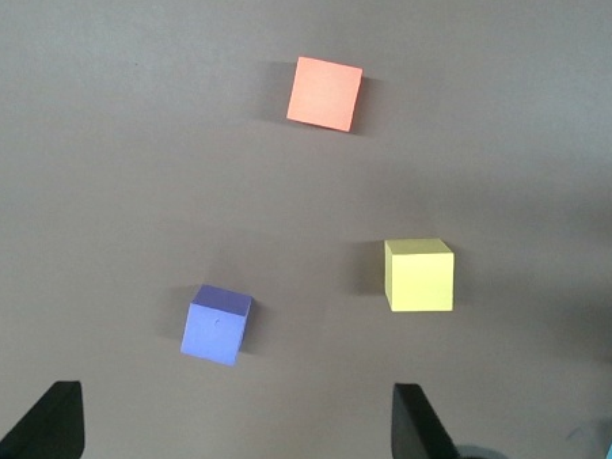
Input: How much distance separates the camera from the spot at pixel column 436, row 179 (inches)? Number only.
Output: 22.7
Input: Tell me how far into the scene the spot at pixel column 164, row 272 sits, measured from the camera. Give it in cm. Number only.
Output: 60.8
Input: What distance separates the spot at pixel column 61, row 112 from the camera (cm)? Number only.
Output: 56.8
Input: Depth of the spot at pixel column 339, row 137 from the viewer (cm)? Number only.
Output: 57.0
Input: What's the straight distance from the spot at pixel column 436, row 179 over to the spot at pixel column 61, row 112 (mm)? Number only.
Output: 421
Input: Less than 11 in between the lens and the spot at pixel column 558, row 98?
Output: No
